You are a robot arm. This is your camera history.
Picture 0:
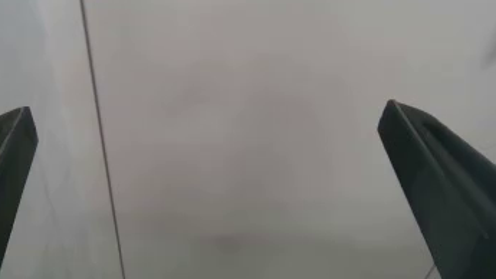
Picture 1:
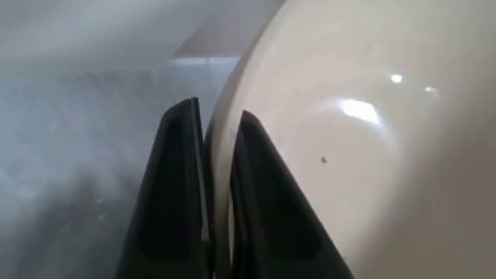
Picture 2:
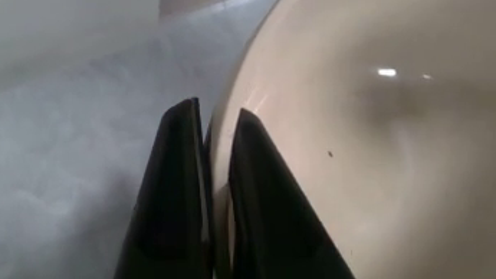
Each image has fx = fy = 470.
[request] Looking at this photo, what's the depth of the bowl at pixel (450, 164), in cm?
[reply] About 18 cm
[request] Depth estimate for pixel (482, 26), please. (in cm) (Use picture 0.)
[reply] About 53 cm
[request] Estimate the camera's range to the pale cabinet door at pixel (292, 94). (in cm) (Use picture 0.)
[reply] About 56 cm
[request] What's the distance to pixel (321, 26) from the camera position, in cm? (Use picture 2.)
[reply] About 15 cm
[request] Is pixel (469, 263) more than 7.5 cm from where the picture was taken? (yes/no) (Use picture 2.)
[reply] Yes
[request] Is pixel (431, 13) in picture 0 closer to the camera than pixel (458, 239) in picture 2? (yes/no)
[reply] No
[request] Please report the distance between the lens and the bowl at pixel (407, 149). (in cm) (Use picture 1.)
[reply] About 18 cm
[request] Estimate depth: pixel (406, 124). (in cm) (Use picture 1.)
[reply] About 18 cm
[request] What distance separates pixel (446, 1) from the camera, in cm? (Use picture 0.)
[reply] About 51 cm
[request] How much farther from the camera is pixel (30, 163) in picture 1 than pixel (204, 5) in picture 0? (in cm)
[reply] 25 cm
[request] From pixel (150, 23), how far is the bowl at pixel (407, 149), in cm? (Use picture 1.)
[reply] About 35 cm
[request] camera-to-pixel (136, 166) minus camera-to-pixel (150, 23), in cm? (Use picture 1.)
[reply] About 34 cm
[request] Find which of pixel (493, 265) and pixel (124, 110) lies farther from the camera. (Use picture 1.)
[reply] Pixel (124, 110)
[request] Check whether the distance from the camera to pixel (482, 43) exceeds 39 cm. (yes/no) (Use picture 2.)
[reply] No
